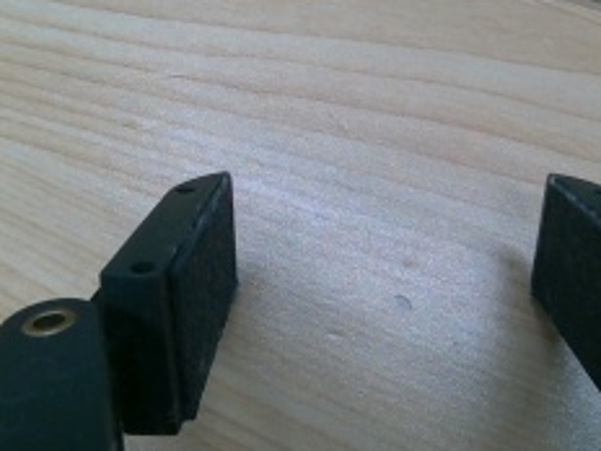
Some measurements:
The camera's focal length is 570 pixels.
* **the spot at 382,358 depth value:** 10 cm
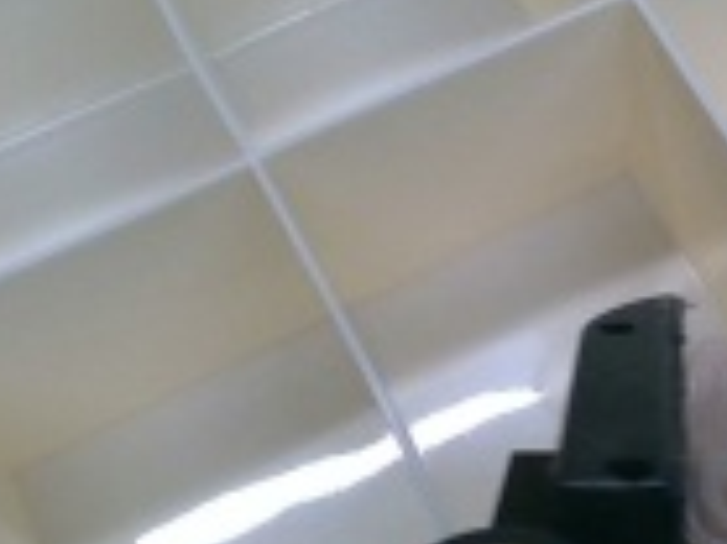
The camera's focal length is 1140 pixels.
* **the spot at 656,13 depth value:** 17 cm
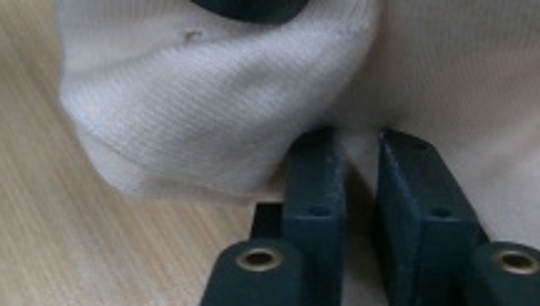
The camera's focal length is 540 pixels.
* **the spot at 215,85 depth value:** 8 cm
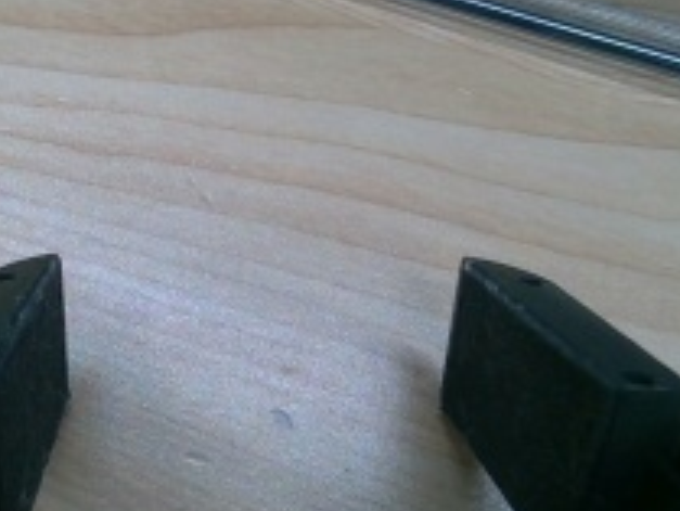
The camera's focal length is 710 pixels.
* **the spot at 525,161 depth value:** 14 cm
